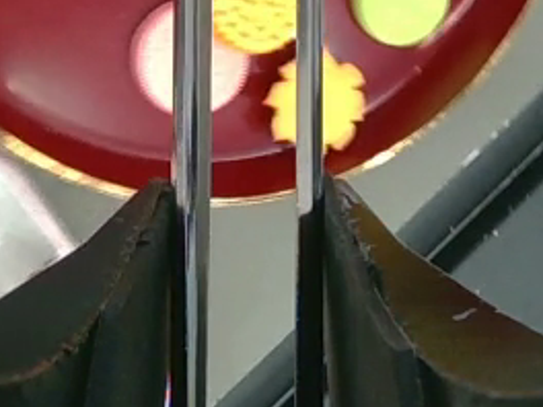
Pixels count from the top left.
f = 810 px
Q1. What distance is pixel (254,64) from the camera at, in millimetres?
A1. 319 millimetres.

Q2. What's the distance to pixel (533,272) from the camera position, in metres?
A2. 0.424 metres.

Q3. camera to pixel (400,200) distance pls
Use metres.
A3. 0.379 metres.

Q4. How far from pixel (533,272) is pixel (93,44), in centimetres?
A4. 25.8 centimetres.

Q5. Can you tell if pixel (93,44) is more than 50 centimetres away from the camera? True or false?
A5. False.

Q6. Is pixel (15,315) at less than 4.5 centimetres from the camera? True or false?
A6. False.

